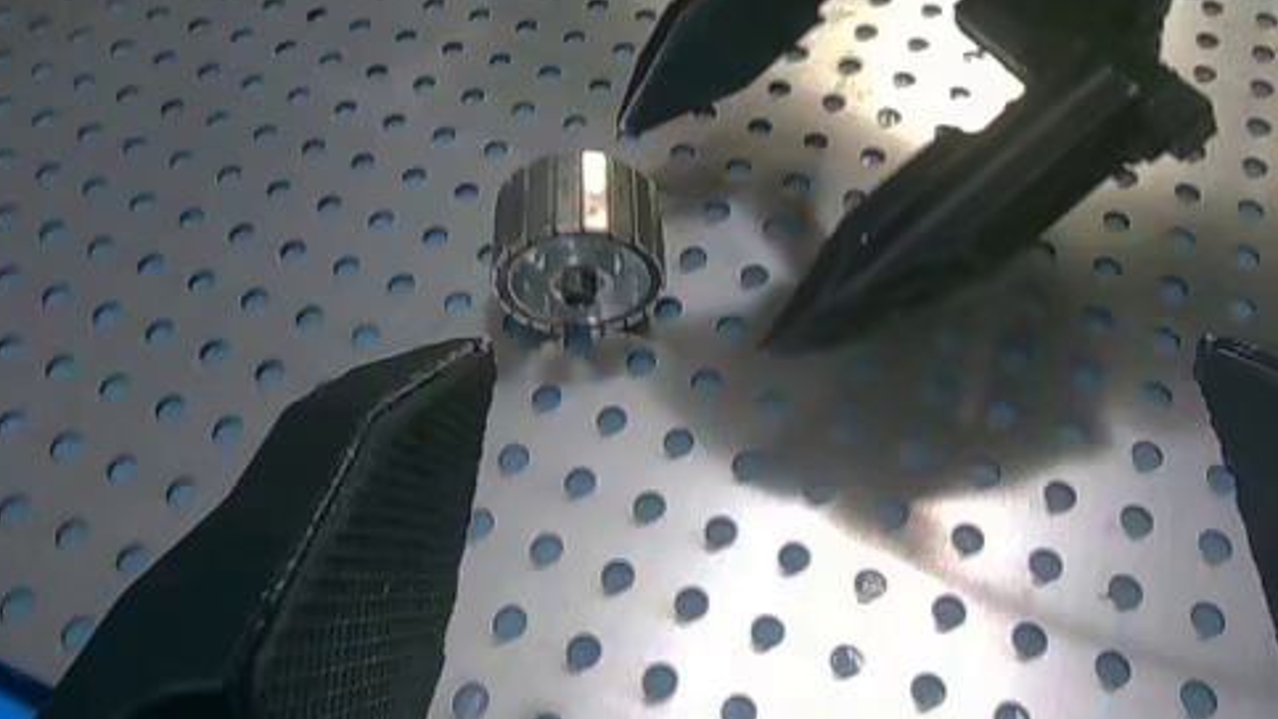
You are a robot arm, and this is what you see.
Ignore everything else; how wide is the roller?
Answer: 3.3 centimeters.
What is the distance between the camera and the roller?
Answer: 20.7 centimeters.
